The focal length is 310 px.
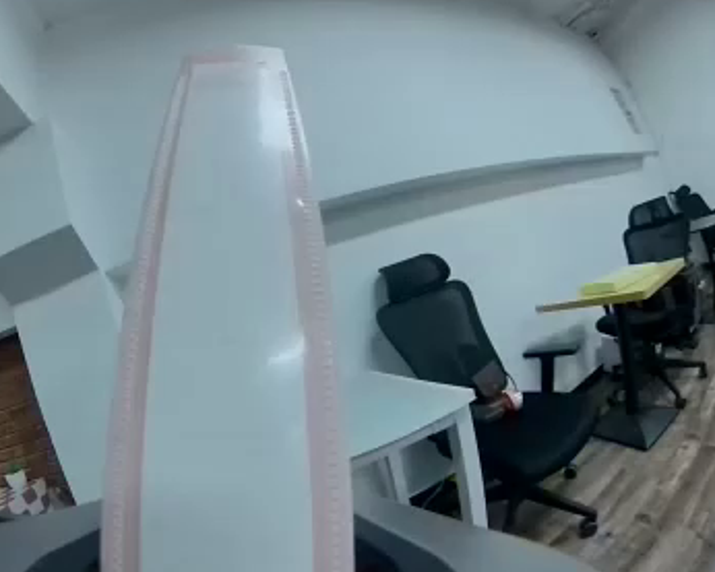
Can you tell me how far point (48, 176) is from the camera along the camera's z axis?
2.358 feet

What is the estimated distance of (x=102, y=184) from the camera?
0.949 metres

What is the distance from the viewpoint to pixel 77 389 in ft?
2.469

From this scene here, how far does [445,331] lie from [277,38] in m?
1.656

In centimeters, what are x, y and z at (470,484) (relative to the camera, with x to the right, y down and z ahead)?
(34.1, 51.9, 78.6)

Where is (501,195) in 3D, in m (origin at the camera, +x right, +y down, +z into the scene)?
(0.876, -0.544, 1.939)

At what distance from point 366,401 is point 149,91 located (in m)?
1.565

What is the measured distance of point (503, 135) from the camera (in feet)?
6.040

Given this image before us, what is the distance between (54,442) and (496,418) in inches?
69.06

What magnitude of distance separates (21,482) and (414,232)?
219.1cm

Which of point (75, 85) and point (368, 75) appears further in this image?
point (368, 75)

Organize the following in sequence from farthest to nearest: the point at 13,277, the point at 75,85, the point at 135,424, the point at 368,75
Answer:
the point at 368,75, the point at 75,85, the point at 13,277, the point at 135,424

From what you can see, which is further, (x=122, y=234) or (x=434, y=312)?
(x=434, y=312)

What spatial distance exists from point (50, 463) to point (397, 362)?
1655 mm

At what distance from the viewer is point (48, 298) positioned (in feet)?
2.512

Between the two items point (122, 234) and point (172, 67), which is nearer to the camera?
point (122, 234)

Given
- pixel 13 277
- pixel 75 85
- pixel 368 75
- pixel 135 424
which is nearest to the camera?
pixel 135 424

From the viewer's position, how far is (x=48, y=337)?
0.741 m

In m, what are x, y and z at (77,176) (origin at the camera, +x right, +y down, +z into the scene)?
(-1.067, -0.498, 0.899)

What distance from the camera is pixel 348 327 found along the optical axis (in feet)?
4.574

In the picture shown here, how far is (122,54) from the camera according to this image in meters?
1.082

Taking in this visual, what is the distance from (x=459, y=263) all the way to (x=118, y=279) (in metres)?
1.627

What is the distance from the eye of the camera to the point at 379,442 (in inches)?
25.93
